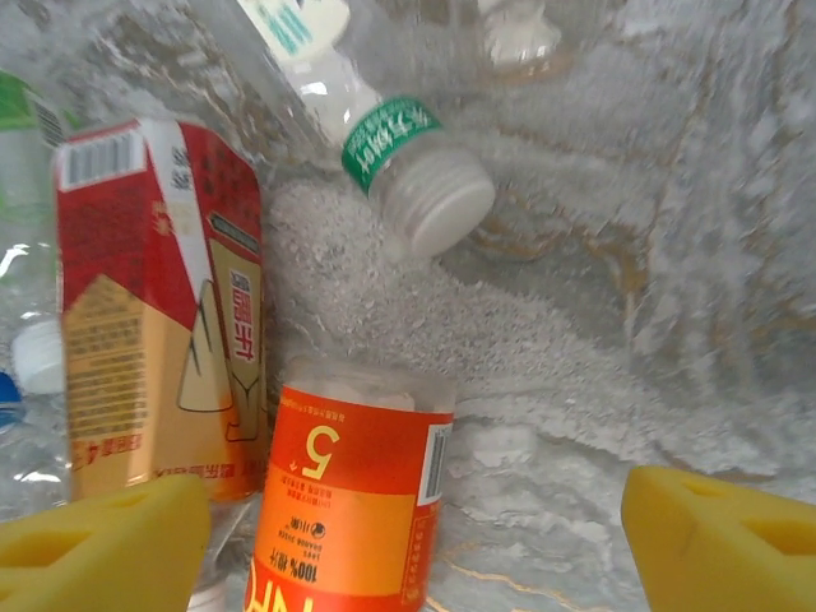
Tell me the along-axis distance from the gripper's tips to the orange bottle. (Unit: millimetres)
33 mm
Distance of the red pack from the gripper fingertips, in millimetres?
111 mm
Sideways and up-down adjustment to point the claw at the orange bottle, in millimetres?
15 mm to the left, 36 mm down
